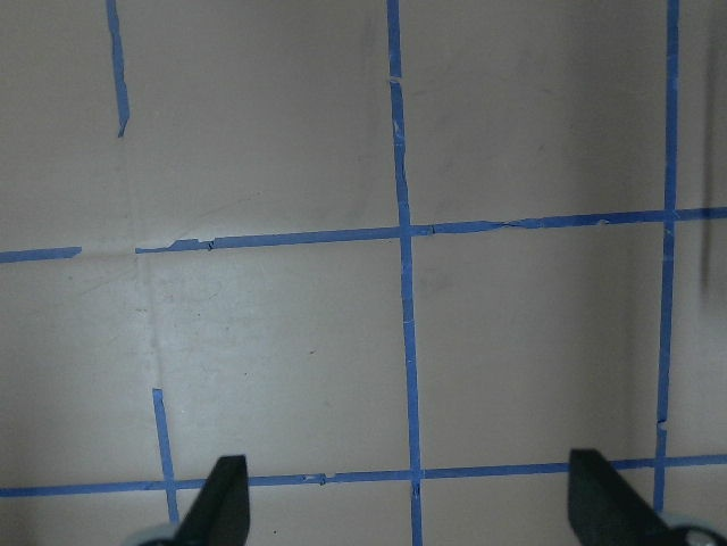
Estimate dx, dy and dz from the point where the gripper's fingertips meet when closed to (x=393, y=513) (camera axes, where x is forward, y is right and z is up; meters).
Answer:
(0.370, 0.016, -0.183)

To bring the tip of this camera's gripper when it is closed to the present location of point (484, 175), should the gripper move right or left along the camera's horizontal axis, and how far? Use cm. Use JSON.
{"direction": "right", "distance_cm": 9.4}

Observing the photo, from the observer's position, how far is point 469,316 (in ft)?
1.623

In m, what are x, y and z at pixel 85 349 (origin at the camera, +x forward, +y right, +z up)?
(0.509, -0.270, -0.074)

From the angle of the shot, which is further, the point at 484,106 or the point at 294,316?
the point at 294,316

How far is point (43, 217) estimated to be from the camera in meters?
0.489

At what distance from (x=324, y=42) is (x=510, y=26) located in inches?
6.32

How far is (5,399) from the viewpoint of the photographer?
1.704 ft

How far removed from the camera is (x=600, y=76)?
1.500 feet

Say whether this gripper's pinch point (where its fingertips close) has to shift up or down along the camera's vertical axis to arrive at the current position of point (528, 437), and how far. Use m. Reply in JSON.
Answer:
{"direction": "down", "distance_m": 0.102}

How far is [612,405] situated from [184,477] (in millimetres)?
426

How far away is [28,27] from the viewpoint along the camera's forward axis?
1.514 feet

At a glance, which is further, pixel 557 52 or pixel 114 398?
pixel 114 398

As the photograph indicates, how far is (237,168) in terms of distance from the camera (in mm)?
477

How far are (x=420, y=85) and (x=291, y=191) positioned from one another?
0.147 metres

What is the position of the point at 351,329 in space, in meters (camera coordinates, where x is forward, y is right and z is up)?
(0.499, -0.014, -0.053)

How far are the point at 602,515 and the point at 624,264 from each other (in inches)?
16.05

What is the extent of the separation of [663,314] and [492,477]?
0.737 ft

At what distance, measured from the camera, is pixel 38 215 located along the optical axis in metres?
0.488

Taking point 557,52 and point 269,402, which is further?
point 269,402

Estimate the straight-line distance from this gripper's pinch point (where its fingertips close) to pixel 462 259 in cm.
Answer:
34.2

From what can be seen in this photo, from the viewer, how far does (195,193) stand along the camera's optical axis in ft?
1.581

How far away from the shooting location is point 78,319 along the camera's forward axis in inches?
19.84

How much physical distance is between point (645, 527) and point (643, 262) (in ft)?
1.397

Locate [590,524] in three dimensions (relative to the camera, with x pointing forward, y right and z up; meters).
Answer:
(0.131, 0.056, -0.063)
